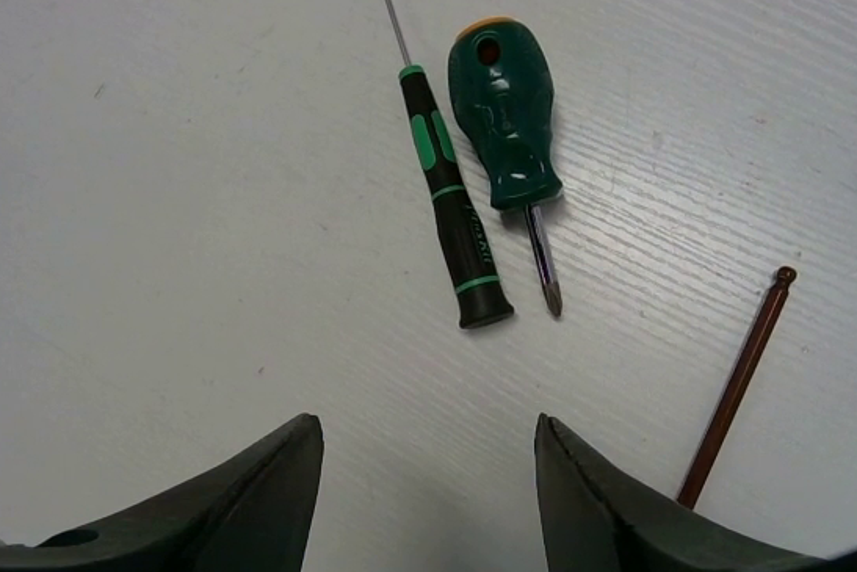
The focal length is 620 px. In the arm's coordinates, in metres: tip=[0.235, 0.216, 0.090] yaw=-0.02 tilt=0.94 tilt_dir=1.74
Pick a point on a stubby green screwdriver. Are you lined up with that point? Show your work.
Stubby green screwdriver: at (505, 104)
Where the gripper would land if lowered straight down: (488, 415)
Offset right in the picture ≈ 0.011 m
Offset up in the picture ≈ 0.100 m
Picture right, in the arm's axes = (cos(yaw), sin(yaw)) = (cos(-0.02), sin(-0.02)) = (1.000, -0.020)
Picture up, in the arm's axes = (-sin(yaw), cos(yaw)) = (0.020, 1.000)
Move = offset right · picture right + offset up · picture up = 0.011 · (1.000, -0.020) + 0.100 · (0.020, 1.000) = (0.013, 0.100) m
Target = tip + move = (0.235, 0.216) + (0.013, 0.100) = (0.248, 0.316) m
Length of the move = √(0.013² + 0.100²) = 0.101 m
Lined up (within 0.02 m)? 0.101 ≥ 0.02, so no
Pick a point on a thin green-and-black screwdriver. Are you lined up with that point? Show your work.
Thin green-and-black screwdriver: at (455, 229)
Where the gripper would land if lowered straight down: (488, 415)
Offset right in the picture ≈ -0.009 m
Offset up in the picture ≈ 0.065 m
Picture right, in the arm's axes = (cos(yaw), sin(yaw)) = (cos(-0.02), sin(-0.02)) = (1.000, -0.020)
Picture up, in the arm's axes = (-sin(yaw), cos(yaw)) = (0.020, 1.000)
Move = offset right · picture right + offset up · picture up = -0.009 · (1.000, -0.020) + 0.065 · (0.020, 1.000) = (-0.008, 0.065) m
Target = tip + move = (0.235, 0.216) + (-0.008, 0.065) = (0.227, 0.281) m
Length of the move = √((-0.008)² + 0.065²) = 0.065 m
Lined up (within 0.02 m)? 0.065 ≥ 0.02, so no
